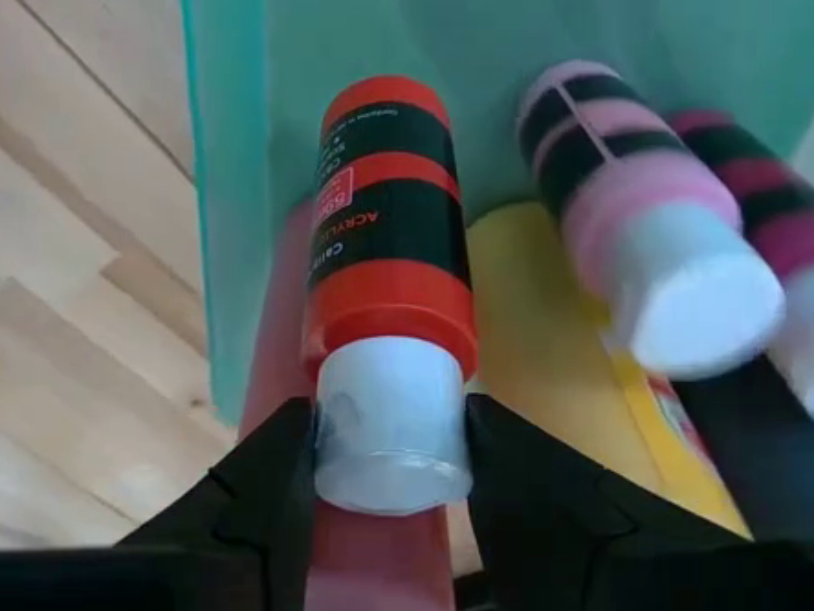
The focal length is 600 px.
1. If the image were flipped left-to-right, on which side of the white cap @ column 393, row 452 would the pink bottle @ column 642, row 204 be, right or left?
left
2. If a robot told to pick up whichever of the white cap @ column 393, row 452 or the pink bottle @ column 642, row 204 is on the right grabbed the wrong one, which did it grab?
the white cap
